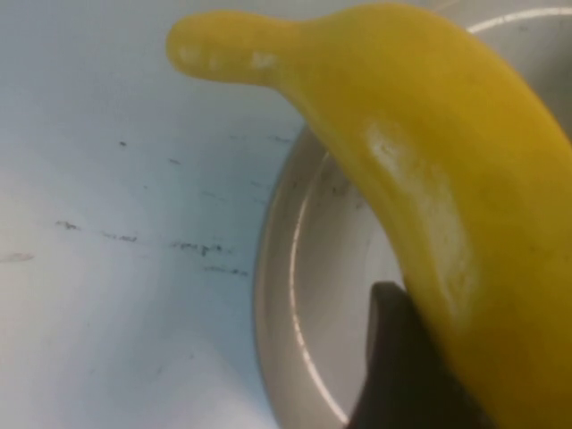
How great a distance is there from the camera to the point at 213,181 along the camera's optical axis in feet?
0.562

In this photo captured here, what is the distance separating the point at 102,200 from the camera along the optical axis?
17.1 centimetres

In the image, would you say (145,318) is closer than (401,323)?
No

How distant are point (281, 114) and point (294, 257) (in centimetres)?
4.6

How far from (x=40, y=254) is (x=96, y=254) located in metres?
0.017

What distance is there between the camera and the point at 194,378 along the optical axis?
185mm

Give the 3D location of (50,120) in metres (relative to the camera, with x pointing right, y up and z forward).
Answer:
(-0.069, 0.031, 0.165)

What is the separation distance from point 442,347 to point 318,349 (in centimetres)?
8.7

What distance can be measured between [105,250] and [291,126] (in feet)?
0.237

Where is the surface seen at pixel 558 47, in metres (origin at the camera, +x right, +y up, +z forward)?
(0.082, 0.051, 0.159)

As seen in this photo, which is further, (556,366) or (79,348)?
(79,348)

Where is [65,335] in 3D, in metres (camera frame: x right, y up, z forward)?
(-0.070, -0.038, 0.179)

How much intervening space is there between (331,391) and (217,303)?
1.97 inches

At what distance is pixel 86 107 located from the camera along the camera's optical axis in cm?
16.5

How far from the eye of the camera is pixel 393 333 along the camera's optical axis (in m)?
0.092

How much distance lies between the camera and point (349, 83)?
0.107 metres

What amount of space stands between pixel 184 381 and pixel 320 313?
5.3 centimetres

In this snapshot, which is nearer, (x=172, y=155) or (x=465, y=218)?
(x=465, y=218)

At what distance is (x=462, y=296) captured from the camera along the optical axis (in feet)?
0.311

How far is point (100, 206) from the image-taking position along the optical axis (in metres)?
0.171

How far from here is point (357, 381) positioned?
0.608 ft
